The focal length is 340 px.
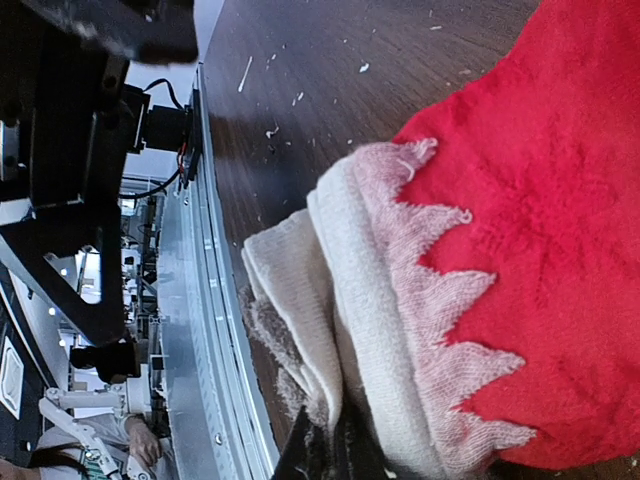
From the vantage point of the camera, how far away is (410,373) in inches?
2.45

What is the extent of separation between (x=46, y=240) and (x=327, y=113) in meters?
0.134

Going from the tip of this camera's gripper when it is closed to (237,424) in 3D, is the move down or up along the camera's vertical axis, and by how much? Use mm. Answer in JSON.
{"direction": "down", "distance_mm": 70}

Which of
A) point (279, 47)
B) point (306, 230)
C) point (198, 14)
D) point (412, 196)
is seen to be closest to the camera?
point (412, 196)

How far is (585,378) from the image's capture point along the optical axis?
0.039m

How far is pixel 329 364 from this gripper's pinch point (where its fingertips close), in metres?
0.025

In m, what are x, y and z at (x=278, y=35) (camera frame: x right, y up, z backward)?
(-0.030, 0.133, -0.195)

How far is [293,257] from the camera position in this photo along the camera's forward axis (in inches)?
3.73

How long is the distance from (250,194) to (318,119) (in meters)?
0.080

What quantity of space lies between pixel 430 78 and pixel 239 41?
282 millimetres

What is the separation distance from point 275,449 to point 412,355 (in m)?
0.132

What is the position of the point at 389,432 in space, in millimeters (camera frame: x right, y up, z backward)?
(14, -41, -63)

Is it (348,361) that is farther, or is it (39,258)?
(39,258)

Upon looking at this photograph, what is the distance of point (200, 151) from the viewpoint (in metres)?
0.377

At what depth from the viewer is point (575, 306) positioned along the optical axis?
0.142 ft

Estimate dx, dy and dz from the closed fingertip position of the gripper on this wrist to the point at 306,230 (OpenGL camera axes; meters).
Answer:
(-0.007, 0.057, -0.006)

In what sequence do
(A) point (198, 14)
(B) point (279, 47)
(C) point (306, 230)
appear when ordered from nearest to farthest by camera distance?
1. (C) point (306, 230)
2. (B) point (279, 47)
3. (A) point (198, 14)

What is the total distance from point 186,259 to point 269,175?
9.58 inches

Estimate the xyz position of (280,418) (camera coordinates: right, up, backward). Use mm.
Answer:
(-21, -86, -146)

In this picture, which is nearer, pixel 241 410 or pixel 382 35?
pixel 382 35

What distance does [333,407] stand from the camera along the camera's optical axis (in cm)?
7.6

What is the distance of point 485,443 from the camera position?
0.161 ft

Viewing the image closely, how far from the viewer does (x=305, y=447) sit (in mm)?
68

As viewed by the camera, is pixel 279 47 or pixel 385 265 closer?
pixel 385 265

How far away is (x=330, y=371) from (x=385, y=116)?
2.98 inches

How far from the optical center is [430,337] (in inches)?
2.41

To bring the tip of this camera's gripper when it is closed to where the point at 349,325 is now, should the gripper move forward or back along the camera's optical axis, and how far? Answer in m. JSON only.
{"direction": "back", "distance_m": 0.017}
